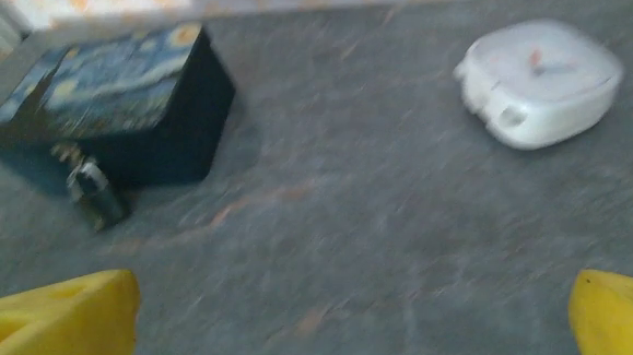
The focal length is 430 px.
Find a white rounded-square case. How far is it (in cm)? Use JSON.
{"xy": [542, 85], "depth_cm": 28.9}
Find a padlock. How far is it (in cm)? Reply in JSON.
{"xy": [96, 194], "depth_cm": 33.3}
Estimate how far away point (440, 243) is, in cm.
27.6
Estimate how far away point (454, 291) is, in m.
0.25
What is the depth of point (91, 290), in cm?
8.0
